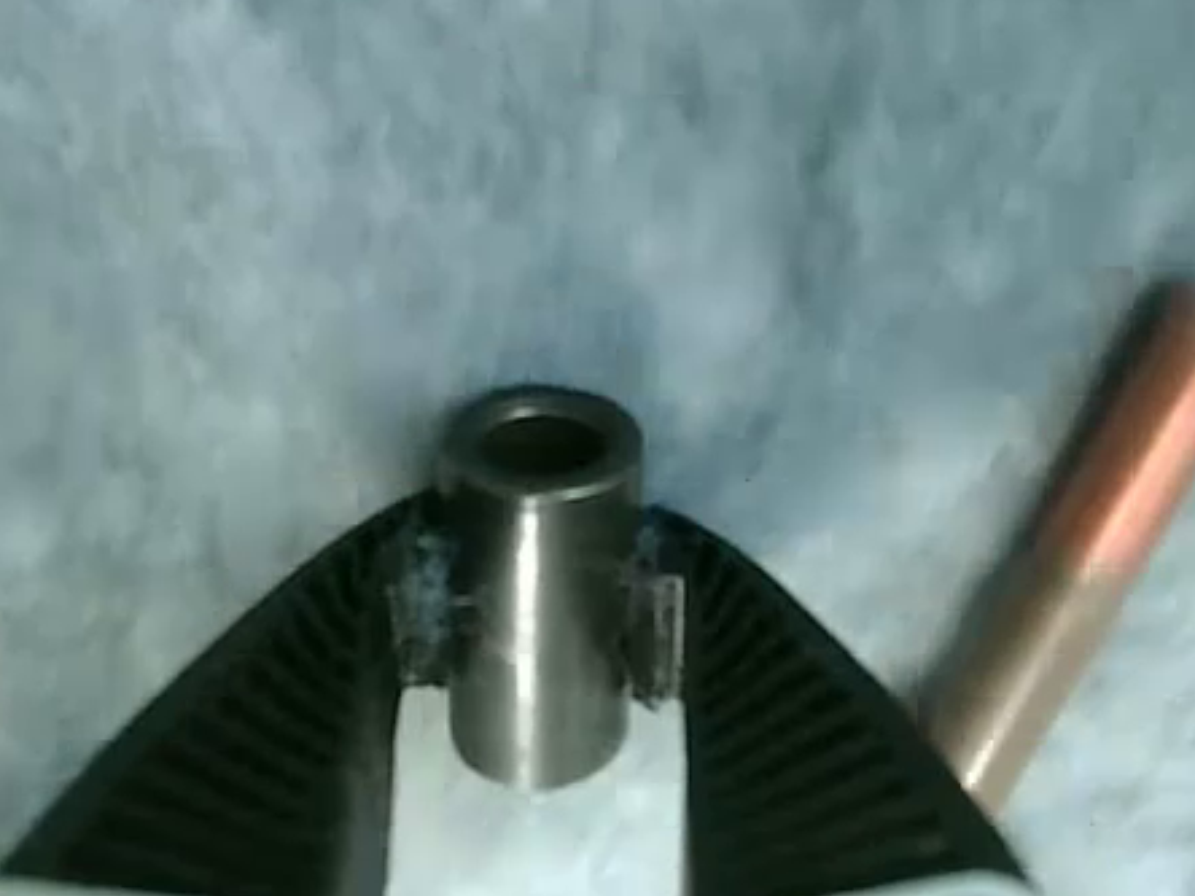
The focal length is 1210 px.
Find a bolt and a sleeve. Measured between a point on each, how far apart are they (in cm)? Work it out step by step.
Bolt: at (1091, 531), depth ≈ 12.8 cm
Sleeve: at (542, 606), depth ≈ 11.2 cm
Difference in the image plane ≈ 5.7 cm
Depth difference = 12.8 - 11.2 = 1.6 cm
Distance = sqrt(difference in the image plane^2 + depth difference^2) = sqrt(5.7^2 + 1.6^2) = 5.9 cm
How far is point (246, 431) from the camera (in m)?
0.136
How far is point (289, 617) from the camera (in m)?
0.103
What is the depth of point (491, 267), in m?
0.125
